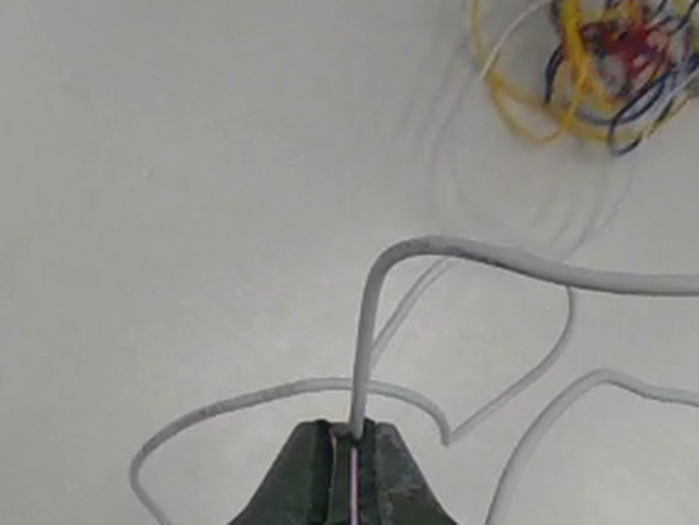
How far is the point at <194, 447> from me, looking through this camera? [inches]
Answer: 15.2
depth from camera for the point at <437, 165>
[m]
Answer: 0.421
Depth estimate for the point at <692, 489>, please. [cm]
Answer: 41.2
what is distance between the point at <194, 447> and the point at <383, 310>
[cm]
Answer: 8.8
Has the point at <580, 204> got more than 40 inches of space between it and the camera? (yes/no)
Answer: No.
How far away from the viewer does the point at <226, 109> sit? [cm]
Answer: 41.3
